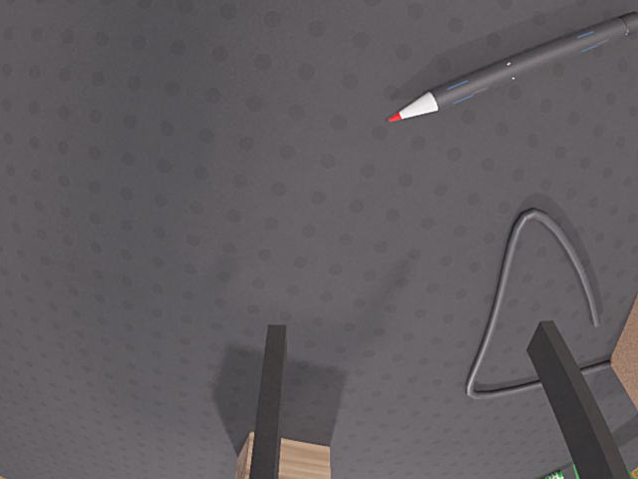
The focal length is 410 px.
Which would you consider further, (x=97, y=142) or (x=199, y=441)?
(x=199, y=441)

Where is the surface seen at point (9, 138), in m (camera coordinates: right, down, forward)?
(-0.159, -0.052, 0.166)

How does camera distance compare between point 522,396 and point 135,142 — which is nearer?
point 135,142

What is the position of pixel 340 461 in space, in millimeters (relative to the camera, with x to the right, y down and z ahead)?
(19, 183, 308)

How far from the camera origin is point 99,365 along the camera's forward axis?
0.249 metres

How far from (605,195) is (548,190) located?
0.133ft

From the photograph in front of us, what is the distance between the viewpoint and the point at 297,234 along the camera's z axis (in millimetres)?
198

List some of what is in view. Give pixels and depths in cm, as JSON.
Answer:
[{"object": "pen", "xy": [522, 64], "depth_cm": 14.7}]

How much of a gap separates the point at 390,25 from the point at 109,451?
1.293 feet

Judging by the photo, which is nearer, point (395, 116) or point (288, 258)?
point (395, 116)

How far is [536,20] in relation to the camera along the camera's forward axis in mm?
146

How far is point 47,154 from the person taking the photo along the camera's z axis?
172mm

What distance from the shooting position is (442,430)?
28.9 cm

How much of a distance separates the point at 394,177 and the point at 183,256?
11.2 centimetres

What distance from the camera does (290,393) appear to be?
0.259 metres

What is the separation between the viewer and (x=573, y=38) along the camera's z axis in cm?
14.1

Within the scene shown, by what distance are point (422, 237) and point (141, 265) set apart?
14.7 cm

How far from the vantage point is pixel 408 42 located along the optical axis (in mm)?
153
